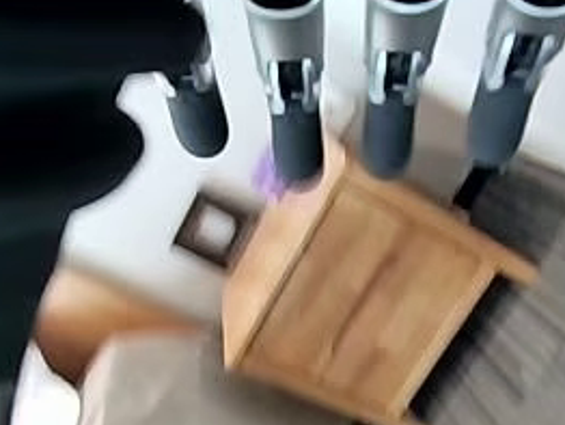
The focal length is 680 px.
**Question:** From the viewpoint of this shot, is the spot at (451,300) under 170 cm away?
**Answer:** yes

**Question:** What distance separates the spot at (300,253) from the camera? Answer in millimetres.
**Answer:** Estimated at 1018 mm.

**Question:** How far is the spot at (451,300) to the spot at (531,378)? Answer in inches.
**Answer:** I'd say 6.7 in.

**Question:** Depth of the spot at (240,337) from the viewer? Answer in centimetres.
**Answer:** About 106.7 cm.

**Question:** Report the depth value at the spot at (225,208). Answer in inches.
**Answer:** Roughly 51.8 in from the viewpoint.

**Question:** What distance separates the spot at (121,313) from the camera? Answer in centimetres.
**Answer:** Somewhere near 130.8 cm.

